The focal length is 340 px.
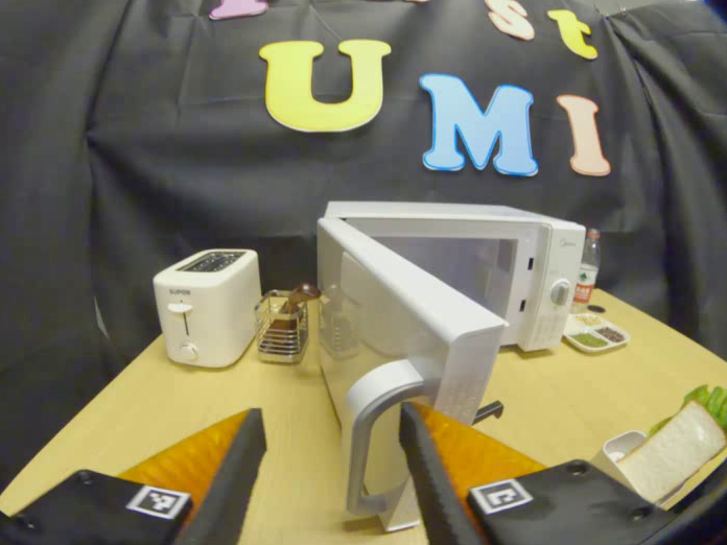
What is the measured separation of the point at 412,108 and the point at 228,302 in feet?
2.328

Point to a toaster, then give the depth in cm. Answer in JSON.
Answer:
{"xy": [207, 305], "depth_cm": 47.2}

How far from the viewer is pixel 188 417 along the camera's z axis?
38.3cm

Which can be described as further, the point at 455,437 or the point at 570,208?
the point at 570,208

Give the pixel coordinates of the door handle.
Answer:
(372, 437)

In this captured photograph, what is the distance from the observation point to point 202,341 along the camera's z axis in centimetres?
49.0

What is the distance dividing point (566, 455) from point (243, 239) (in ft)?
2.754

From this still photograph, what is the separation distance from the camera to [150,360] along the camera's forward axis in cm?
50.5

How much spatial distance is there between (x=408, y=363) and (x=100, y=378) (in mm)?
967

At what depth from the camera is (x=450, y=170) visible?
845 mm

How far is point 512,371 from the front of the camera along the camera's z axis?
20.48 inches

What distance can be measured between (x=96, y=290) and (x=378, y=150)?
93.0cm

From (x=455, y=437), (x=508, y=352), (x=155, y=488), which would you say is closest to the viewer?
(x=155, y=488)

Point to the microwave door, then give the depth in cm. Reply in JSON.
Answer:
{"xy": [414, 317], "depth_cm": 16.0}

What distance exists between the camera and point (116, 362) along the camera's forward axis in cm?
76.5

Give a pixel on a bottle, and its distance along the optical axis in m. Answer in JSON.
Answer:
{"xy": [586, 270], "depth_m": 0.717}

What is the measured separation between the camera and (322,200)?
0.811 m

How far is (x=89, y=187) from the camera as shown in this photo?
649 millimetres

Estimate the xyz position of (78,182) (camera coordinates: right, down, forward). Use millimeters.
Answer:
(-733, -265, 605)

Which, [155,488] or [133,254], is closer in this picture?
[155,488]

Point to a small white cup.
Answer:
[619,448]

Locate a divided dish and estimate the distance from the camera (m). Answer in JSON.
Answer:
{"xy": [594, 333], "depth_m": 0.619}

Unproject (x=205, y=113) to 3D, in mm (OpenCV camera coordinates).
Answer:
(-397, -468, 699)
